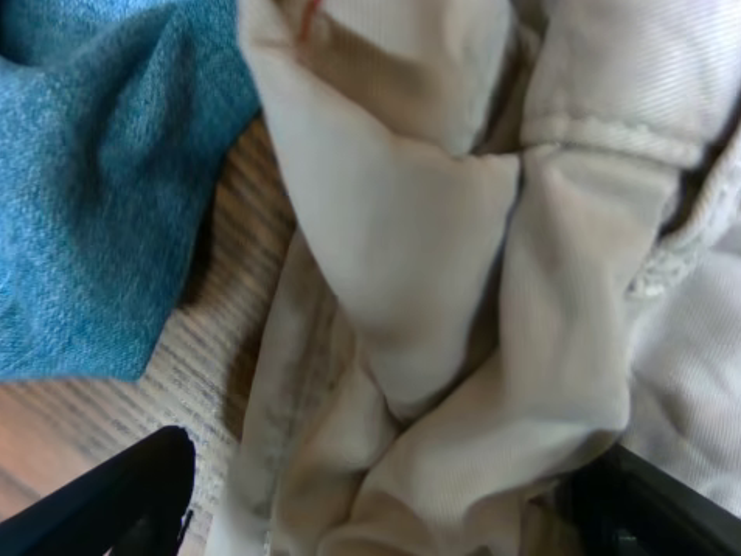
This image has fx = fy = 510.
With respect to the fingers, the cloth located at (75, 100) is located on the left.
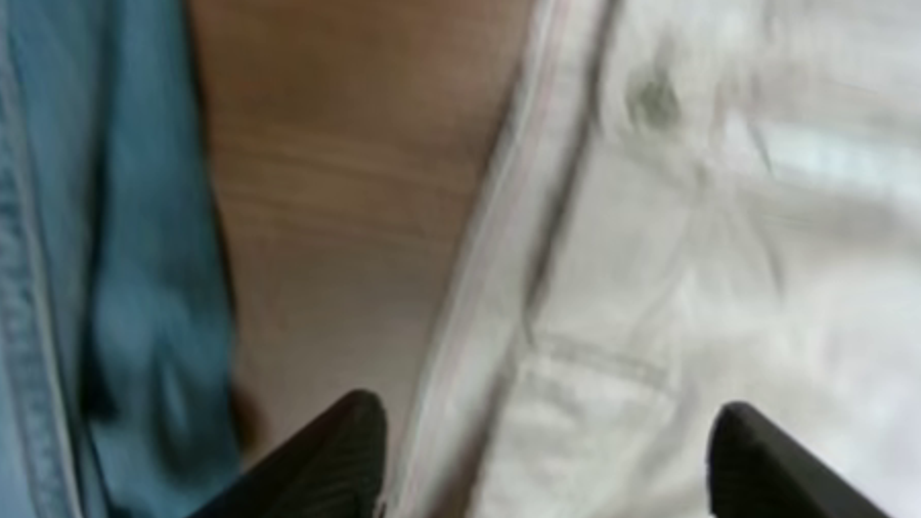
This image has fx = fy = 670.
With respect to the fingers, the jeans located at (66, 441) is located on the left.
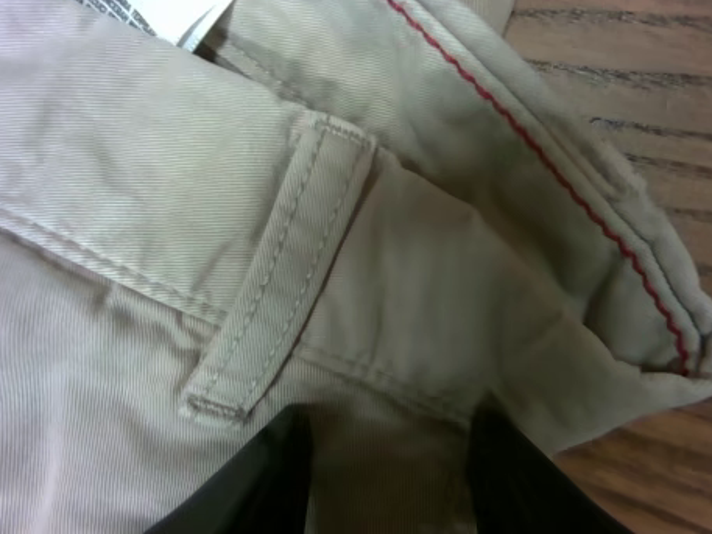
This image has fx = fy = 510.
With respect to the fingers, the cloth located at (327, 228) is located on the left.
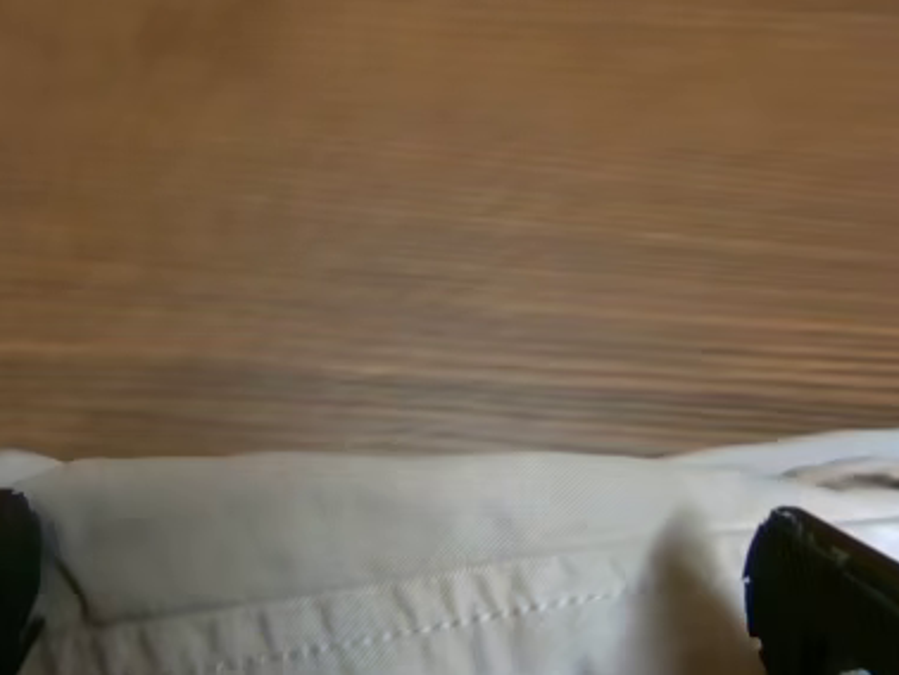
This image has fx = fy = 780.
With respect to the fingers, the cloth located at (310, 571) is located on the left.
